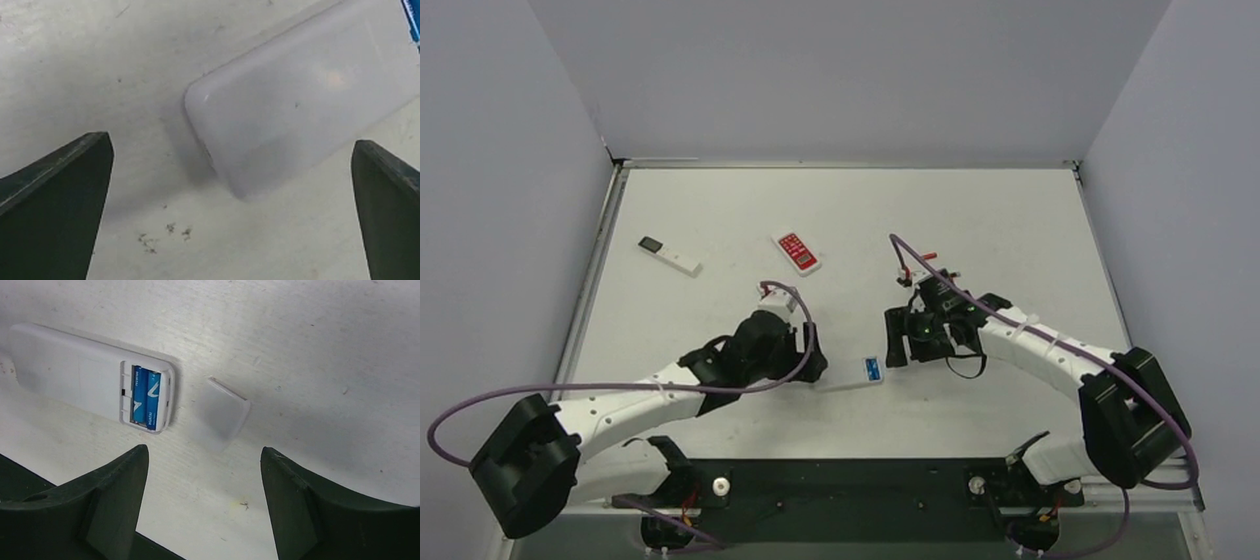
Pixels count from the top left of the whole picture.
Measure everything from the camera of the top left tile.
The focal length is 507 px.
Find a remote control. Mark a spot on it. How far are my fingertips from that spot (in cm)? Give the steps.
Where the fingertips would meet: pixel (229, 148), depth ≈ 14.9 cm
Remote control: pixel (314, 91), depth ≈ 21.0 cm
Forward = object depth − fingertip depth = 21.0 − 14.9 = 6.1 cm
Right of the fingertips ≈ 3.3 cm
Down from the fingertips ≈ -1.7 cm
Straight-line distance = √(forward² + right² + down²) = √(6.1² + 3.3² + (-1.7)²) = 7.1 cm
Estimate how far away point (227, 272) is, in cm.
21.8
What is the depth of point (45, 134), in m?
0.184
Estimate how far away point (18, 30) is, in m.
0.177
